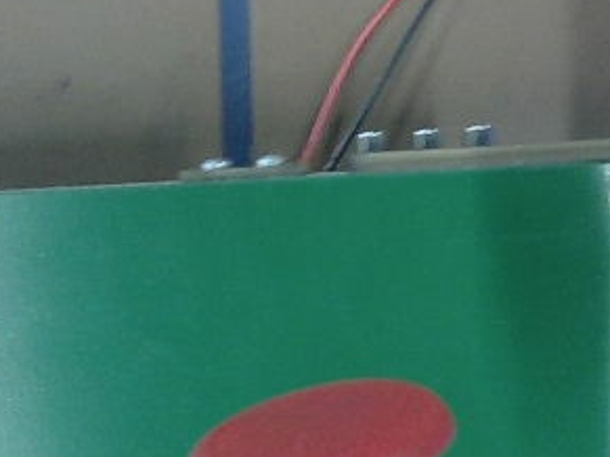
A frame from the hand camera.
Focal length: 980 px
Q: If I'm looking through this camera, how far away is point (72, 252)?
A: ~25.5 centimetres
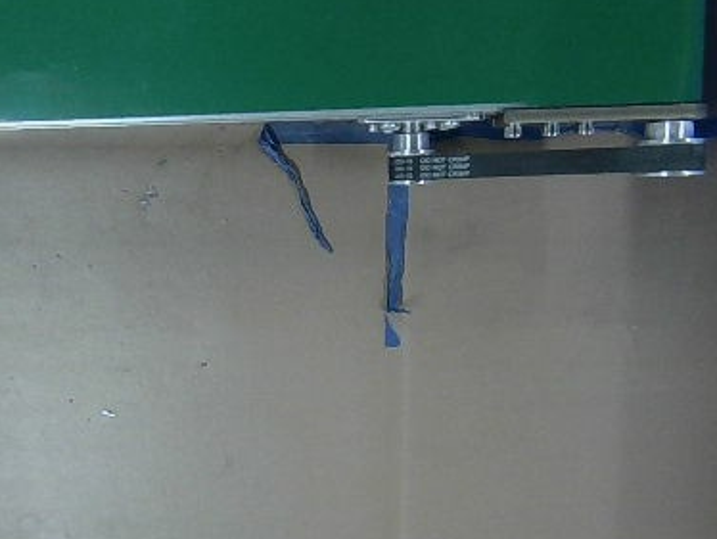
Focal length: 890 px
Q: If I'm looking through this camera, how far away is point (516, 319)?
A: ~43.7 centimetres
